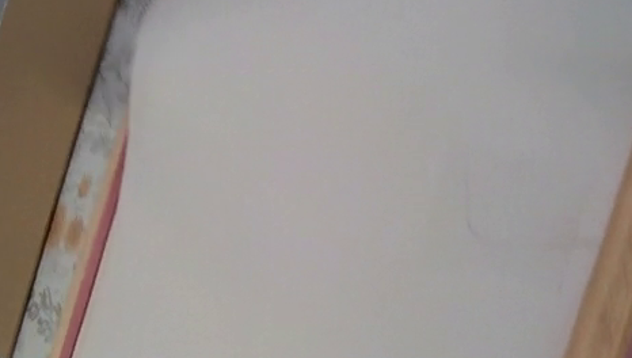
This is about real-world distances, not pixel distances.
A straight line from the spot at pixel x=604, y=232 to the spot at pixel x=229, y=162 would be 20.5 centimeters long.
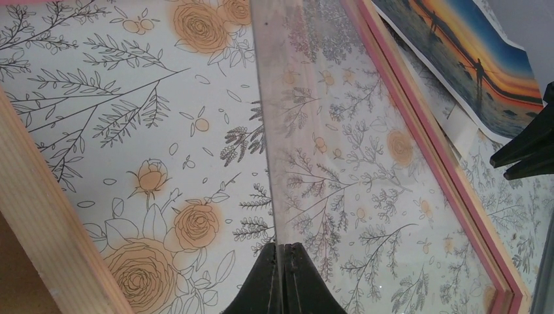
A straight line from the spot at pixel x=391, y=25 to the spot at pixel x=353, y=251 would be 27.7 centimeters long.
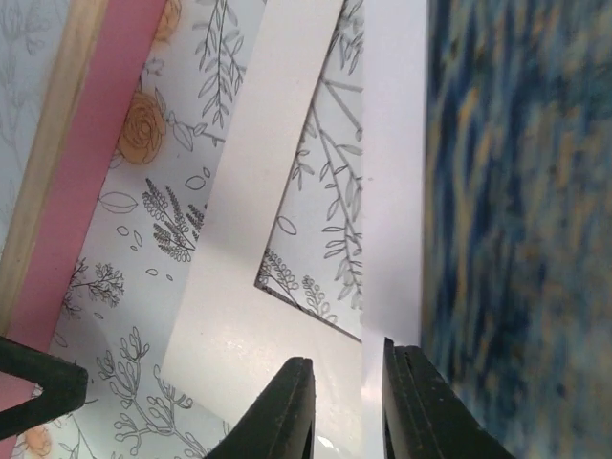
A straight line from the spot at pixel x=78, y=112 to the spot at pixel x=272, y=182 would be 7.3 centimeters long.
